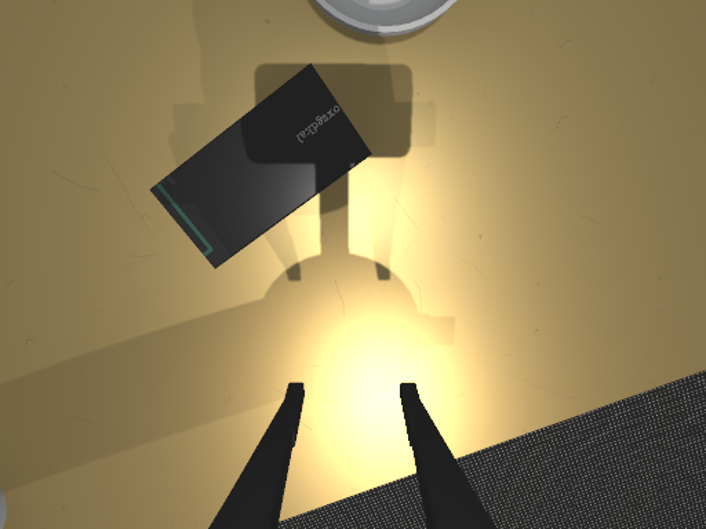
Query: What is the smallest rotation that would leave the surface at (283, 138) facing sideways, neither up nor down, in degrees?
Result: 90
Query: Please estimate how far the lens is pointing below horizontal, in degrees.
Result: 76
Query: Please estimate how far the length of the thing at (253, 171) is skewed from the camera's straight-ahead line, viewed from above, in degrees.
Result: 58
